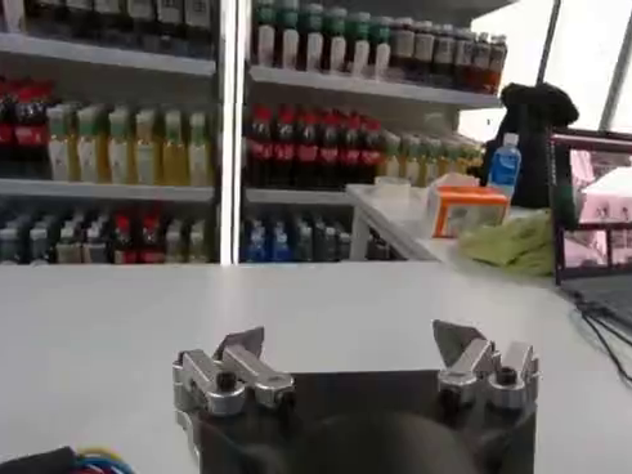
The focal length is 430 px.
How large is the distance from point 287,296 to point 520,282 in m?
0.37

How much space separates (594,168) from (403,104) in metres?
1.12

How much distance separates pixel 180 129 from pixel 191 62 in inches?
7.33

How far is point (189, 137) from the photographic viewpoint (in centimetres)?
128.5

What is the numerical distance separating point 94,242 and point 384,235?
84.9cm

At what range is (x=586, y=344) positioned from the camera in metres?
0.48

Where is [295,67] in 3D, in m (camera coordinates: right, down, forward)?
(-0.060, -0.512, 1.305)

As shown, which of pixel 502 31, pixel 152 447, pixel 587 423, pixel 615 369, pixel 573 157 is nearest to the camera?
pixel 152 447

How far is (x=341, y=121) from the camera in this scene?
1396mm

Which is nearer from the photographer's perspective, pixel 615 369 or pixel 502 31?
pixel 615 369

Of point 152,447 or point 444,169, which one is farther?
point 444,169

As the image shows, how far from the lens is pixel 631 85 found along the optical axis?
2178 mm

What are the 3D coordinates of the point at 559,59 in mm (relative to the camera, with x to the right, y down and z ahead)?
(1212, -880, 2047)

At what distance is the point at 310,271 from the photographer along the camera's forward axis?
1.998ft

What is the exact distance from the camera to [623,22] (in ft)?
6.82

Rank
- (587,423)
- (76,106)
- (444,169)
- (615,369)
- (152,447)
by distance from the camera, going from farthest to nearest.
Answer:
(444,169)
(76,106)
(615,369)
(587,423)
(152,447)

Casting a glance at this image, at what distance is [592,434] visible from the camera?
336 mm

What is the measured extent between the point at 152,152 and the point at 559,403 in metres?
1.18

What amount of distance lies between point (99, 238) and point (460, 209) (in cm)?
103.4

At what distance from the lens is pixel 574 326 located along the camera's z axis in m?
0.52

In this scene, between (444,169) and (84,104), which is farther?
(444,169)

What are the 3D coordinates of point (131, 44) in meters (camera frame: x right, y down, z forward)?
(-0.504, -0.528, 1.206)

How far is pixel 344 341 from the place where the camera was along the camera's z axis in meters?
0.44
